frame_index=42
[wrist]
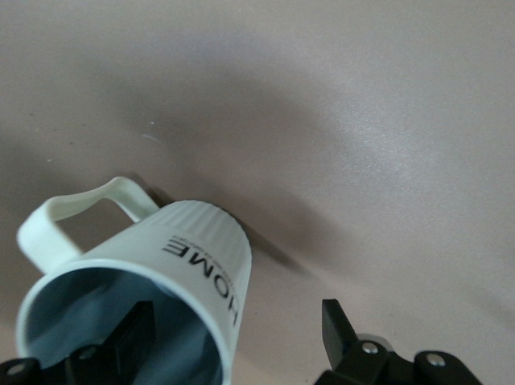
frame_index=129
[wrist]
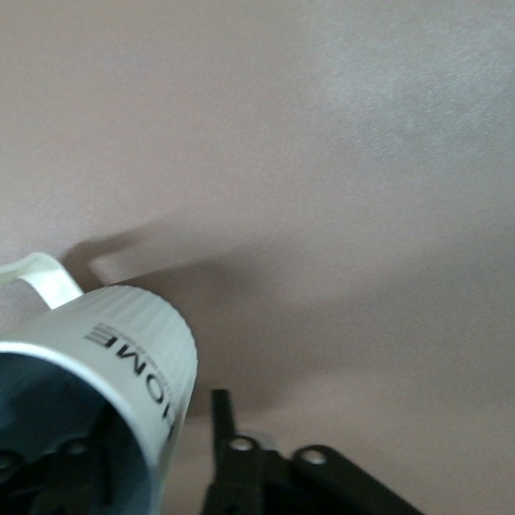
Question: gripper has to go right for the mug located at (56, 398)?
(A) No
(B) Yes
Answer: A

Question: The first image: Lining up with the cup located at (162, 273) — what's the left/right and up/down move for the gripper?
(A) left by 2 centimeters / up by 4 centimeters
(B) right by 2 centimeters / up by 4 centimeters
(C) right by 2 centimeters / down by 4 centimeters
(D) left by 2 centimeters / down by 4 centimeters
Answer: A

